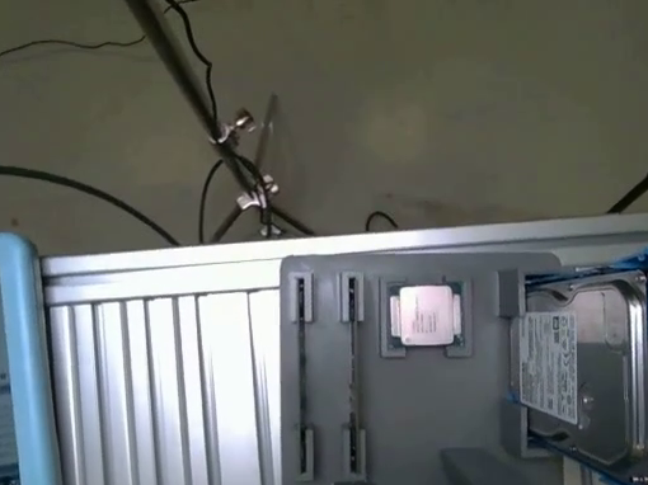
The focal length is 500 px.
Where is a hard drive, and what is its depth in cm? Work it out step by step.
Location: (602, 386)
Opposite edges: (598, 273), (604, 475)
Apparent span = sqrt((604 - 598)**2 + (475 - 273)**2) = 202 px
Real span ~ 10.2 cm
Depth = focal length * real span / apparent span = 500 * 10.2 / 202 = 25.2 cm
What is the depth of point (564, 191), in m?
1.224
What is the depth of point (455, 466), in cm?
32.4
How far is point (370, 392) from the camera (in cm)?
36.6
